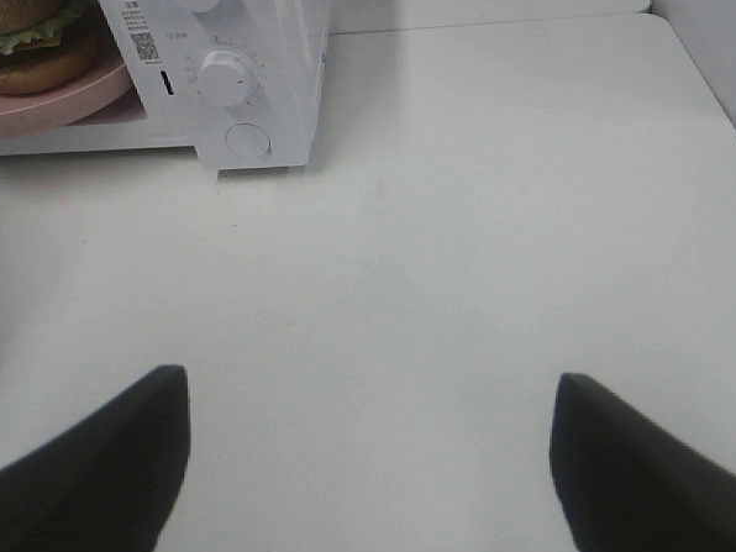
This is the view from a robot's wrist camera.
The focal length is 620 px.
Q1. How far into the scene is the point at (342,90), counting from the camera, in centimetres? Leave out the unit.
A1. 60.0

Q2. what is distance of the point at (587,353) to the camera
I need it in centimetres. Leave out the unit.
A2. 39.4

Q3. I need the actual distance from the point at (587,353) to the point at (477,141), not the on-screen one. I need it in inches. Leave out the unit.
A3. 8.8

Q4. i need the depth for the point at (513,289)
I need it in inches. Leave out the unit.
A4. 17.0

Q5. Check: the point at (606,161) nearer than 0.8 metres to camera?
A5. yes

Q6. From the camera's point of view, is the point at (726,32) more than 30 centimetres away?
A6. yes

